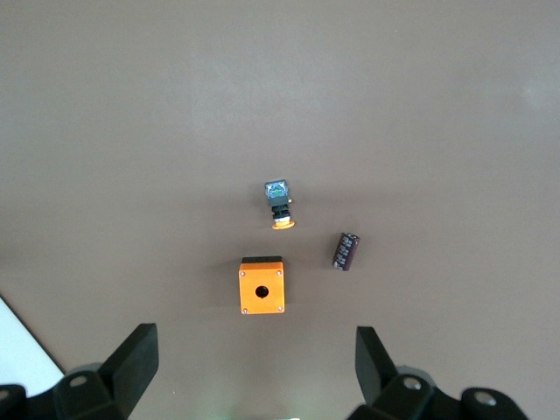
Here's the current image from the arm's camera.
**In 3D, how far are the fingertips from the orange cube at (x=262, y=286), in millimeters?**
402mm from the fingertips.

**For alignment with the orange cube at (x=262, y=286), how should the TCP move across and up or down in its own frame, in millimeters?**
Go 17mm left and 110mm down.

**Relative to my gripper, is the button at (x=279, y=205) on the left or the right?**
The button at (x=279, y=205)? right.

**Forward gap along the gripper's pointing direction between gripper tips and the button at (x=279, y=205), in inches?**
Roughly 15.6in.

